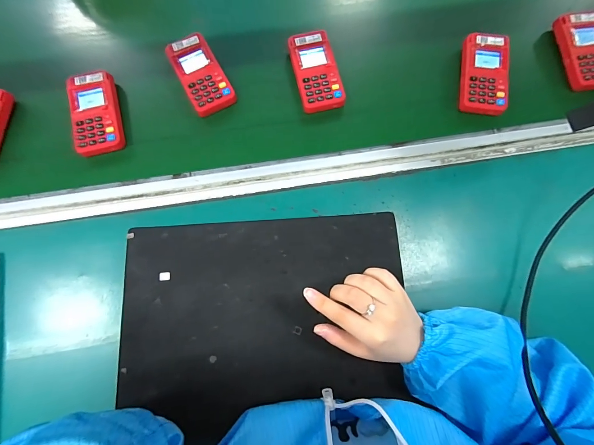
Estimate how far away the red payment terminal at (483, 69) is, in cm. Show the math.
Opposite edges: (487, 33), (482, 114)
True size ≈ 12.0 cm
Apparent size = √((487 − 482)² + (114 − 33)²) = 81 px
Focal length ≈ 290 px
Depth = focal length × true size ÷ apparent size = 290 × 12.0 ÷ 81 = 43.0 cm
